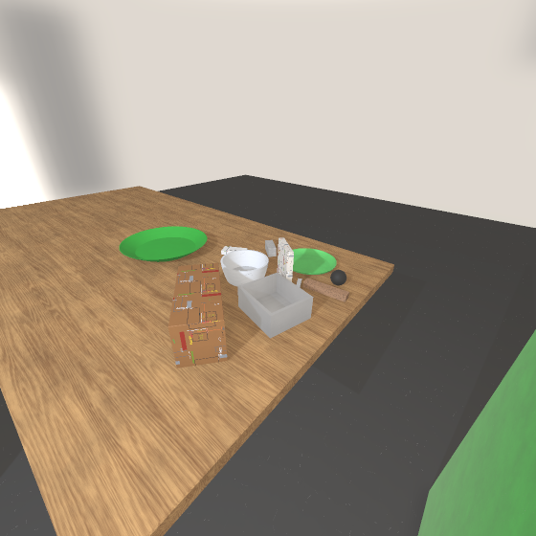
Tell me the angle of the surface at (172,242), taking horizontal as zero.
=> Approximately 0 deg
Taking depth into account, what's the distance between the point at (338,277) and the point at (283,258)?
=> Approximately 0.146 m
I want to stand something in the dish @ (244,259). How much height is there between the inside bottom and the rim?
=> Approximately 0.044 m
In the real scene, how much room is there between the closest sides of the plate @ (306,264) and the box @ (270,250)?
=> Approximately 0.026 m
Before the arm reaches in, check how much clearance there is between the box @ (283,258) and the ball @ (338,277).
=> Approximately 0.109 m
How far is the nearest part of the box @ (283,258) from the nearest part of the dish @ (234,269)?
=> Approximately 0.023 m
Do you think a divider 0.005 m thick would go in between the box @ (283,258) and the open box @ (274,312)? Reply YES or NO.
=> YES
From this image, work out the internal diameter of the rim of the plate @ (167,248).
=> Approximately 0.250 m
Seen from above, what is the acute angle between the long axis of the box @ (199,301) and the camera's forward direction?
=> Approximately 12 deg
